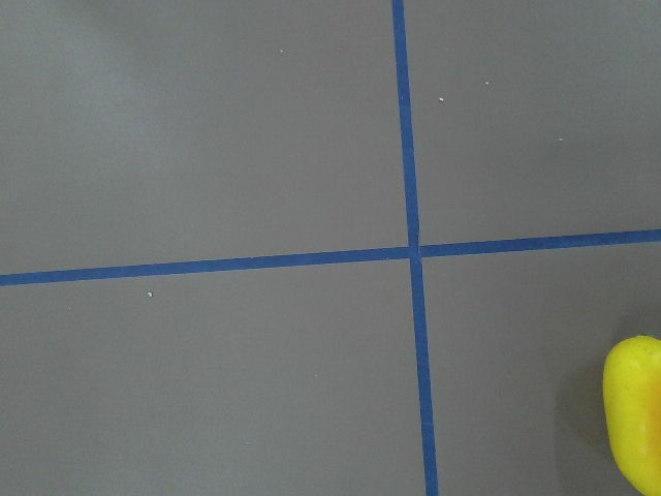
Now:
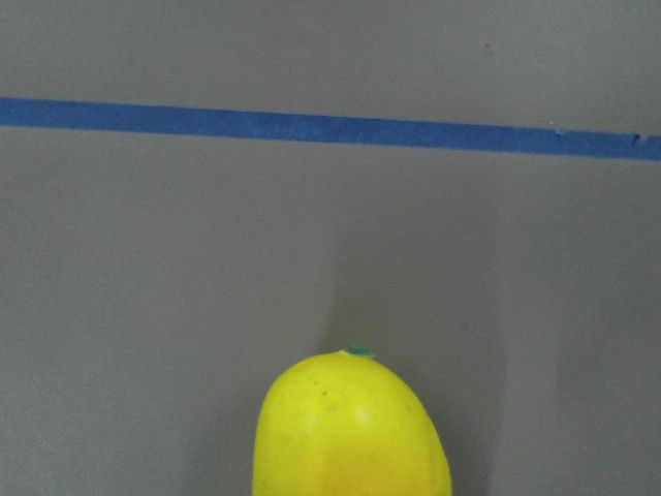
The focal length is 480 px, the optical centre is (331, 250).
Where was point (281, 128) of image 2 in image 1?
[570, 238]
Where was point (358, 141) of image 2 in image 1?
[608, 238]
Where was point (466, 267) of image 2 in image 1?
out of view
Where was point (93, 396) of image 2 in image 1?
[499, 372]
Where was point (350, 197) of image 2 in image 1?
[608, 265]
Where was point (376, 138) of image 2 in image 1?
[616, 236]
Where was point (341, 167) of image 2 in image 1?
[601, 251]
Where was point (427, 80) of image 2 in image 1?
[635, 206]
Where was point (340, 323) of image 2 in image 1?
[613, 325]
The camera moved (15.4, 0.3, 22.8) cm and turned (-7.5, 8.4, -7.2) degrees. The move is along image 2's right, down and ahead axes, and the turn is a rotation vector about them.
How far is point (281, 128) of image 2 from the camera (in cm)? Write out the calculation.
Same point in image 1: (570, 238)
Lens distortion: small
Without the rotation = (570, 238) rotated by (7.5, -8.4, 7.2) degrees = (493, 202)
Parallax in x = 493 - 281 = 212 px
Pixels from centre = 493 - 331 = 162 px
Depth = (focal length * move right - pixels from centre * move ahead) / parallax = (480 * 15.4 - 162 * 22.8) / 212 = (7392 - 3693.6) / 212 = 3698.4 / 212 = 17.4 cm
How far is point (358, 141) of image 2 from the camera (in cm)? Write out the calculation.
Same point in image 1: (608, 238)
Lens distortion: small
Without the rotation = (608, 238) rotated by (7.5, -8.4, 7.2) degrees = (526, 206)
Parallax in x = 526 - 358 = 168 px
Pixels from centre = 526 - 331 = 195 px
Depth = (focal length * move right - pixels from centre * move ahead) / parallax = (480 * 15.4 - 195 * 22.8) / 168 = (7392 - 4446) / 168 = 2946 / 168 = 17.5 cm
